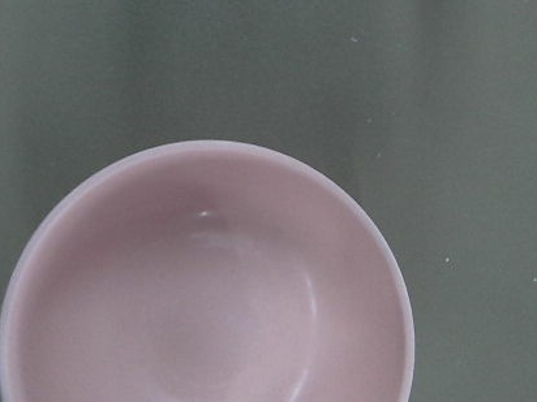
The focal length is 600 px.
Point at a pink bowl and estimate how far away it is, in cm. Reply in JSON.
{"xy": [205, 332], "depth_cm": 22.6}
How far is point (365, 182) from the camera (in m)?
0.24
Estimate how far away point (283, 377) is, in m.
0.22
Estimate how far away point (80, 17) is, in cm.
23.0
